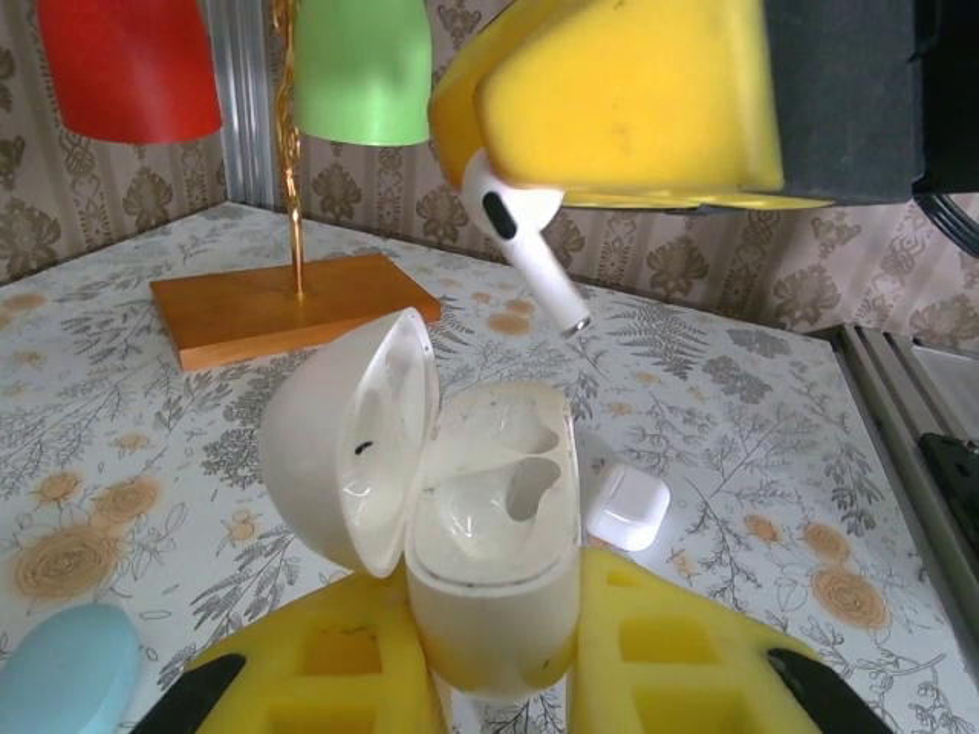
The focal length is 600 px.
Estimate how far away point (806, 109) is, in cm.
8.0
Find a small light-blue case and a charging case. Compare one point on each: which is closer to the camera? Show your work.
Small light-blue case: at (69, 676), depth ≈ 21.4 cm
Charging case: at (383, 474), depth ≈ 7.5 cm
Comparison: 7.5 < 21.4
Closer: charging case
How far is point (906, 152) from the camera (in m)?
0.09
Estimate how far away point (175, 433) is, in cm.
36.7
